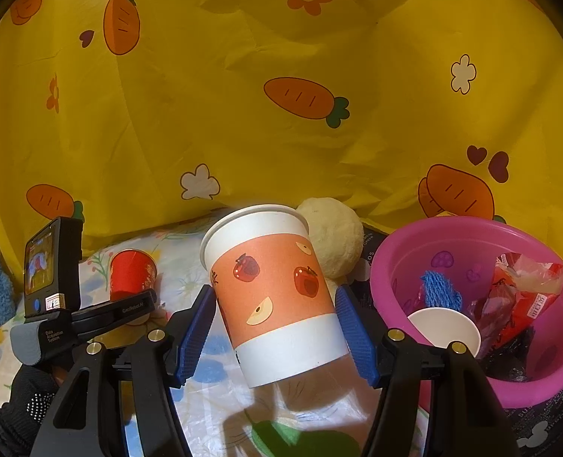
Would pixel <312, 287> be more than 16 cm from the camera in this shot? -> No
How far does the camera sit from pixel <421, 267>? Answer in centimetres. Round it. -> 24 cm
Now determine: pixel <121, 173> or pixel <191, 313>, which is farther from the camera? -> Pixel <121, 173>
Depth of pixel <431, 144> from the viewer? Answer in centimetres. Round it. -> 33 cm
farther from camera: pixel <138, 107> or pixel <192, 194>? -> Pixel <192, 194>
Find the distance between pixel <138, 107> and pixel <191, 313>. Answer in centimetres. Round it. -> 30 cm
